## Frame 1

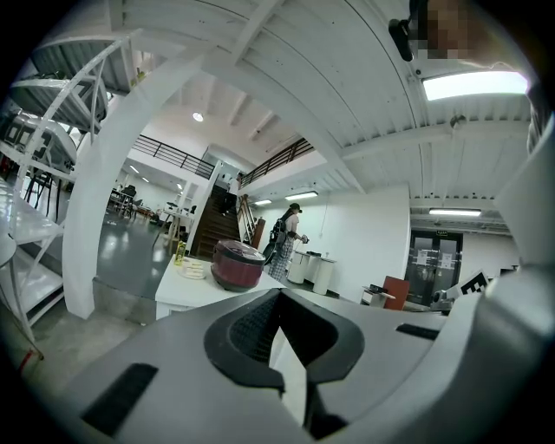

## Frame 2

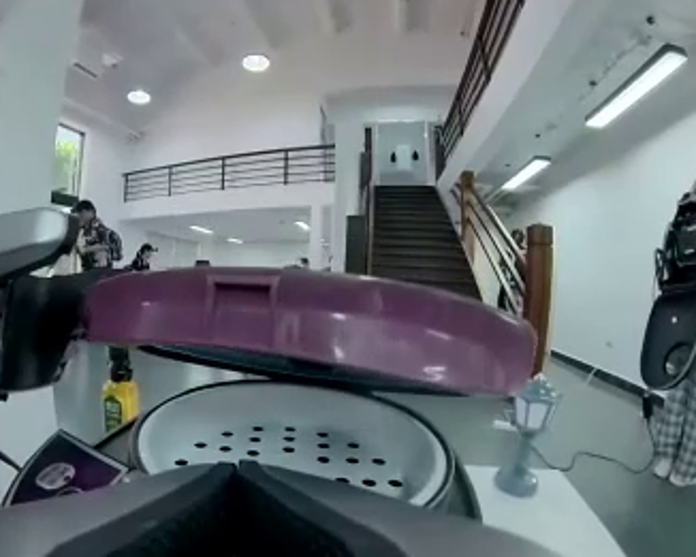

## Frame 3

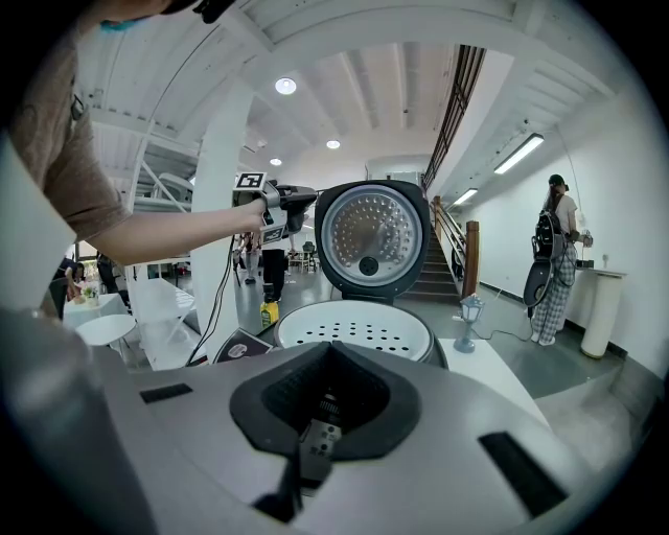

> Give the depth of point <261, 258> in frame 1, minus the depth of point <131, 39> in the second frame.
-413 centimetres
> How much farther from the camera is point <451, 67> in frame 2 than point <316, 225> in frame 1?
277 centimetres
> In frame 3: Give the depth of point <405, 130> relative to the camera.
518 centimetres
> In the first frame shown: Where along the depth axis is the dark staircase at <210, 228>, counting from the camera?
357 centimetres
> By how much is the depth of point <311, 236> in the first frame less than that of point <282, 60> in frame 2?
307 centimetres
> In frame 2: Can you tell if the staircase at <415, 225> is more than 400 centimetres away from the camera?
yep
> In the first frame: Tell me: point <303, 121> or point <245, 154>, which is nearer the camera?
point <303, 121>
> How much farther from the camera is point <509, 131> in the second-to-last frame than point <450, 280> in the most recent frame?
81 centimetres
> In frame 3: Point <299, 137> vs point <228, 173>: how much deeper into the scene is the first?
479 centimetres
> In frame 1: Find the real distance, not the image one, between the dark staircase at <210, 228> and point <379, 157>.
428 centimetres
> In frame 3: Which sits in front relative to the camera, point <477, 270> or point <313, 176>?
point <477, 270>
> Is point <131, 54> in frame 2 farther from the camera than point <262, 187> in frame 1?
yep
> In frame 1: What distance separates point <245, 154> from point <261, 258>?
788 centimetres
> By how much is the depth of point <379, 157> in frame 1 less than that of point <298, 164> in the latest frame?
538 centimetres
